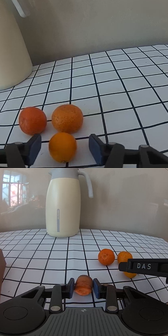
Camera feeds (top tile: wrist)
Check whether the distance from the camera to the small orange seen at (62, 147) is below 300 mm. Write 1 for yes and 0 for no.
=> 1
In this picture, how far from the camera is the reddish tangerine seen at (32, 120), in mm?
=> Looks like 175 mm.
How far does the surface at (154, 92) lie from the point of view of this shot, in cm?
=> Around 22.3 cm.
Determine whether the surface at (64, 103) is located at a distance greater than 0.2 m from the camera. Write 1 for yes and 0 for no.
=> 1
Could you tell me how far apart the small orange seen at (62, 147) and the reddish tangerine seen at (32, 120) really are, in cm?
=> ~5.9 cm
